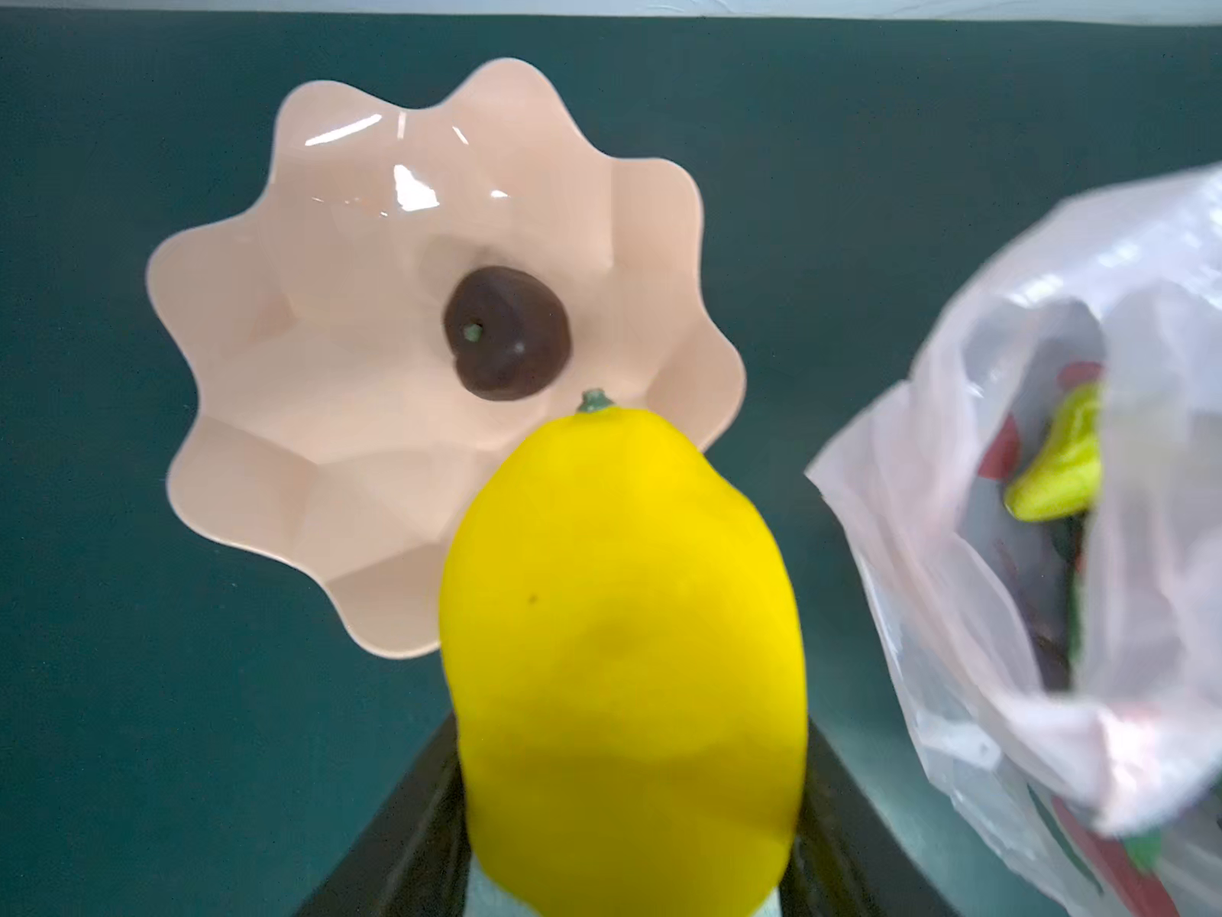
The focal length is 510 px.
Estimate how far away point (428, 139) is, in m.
0.262
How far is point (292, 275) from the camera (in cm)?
25.4
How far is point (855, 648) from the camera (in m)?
0.287
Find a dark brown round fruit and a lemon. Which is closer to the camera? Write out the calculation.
Dark brown round fruit: at (509, 335), depth ~ 24.1 cm
Lemon: at (620, 632), depth ~ 7.5 cm
Depths: 7.5 < 24.1
Closer: lemon
